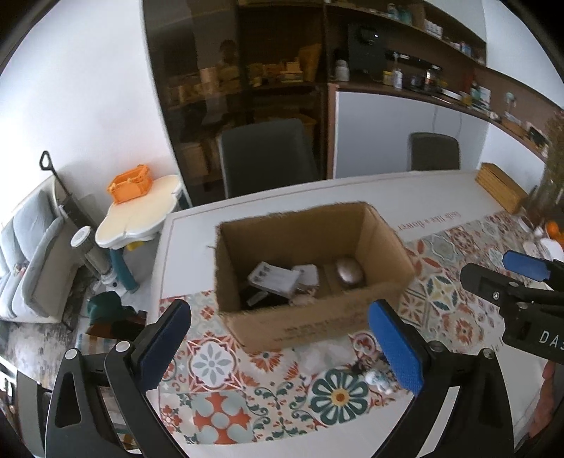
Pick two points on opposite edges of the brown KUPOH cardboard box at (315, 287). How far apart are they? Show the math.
Physical span ≈ 19.3 cm
Endpoints: (302, 210), (324, 339)
Apparent span = √((324 - 302)² + (339 - 210)²) = 131 px
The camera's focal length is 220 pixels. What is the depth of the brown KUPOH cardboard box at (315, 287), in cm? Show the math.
Depth = focal length · physical span / apparent span = 220 · 19.3 / 131 = 32.4 cm
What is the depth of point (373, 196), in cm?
57.8
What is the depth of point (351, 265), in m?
0.369
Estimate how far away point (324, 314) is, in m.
0.231
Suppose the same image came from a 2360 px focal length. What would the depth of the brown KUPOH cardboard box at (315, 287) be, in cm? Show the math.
Depth = focal length · physical span / apparent span = 2360 · 19.3 / 131 = 347.7 cm
